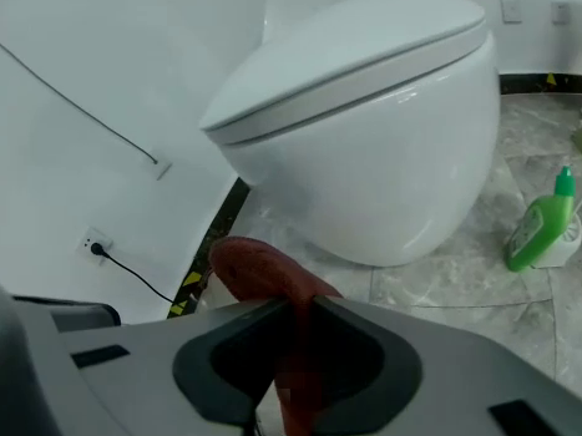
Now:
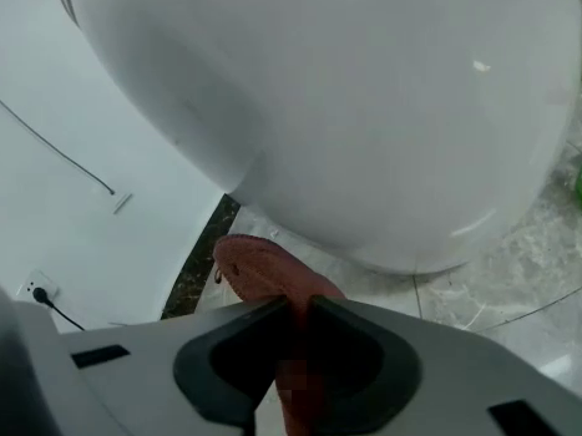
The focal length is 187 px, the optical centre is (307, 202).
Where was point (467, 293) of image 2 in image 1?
[400, 281]
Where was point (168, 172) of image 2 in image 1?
[201, 143]
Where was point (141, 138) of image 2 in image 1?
[178, 112]
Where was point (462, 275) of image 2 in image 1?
[401, 270]
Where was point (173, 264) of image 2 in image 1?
[203, 222]
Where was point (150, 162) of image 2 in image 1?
[186, 134]
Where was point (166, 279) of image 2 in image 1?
[197, 233]
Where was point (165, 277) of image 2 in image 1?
[197, 231]
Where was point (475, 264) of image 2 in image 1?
[411, 267]
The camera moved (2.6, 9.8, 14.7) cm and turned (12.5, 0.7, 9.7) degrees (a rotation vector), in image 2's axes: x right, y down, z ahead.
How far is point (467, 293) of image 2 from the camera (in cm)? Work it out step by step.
In image 1: (400, 281)
Lens distortion: too large to triangulate
Estimated depth: about 18.5 cm
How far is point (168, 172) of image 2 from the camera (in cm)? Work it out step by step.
In image 1: (201, 143)
Lens distortion: too large to triangulate
Estimated depth: about 58.7 cm
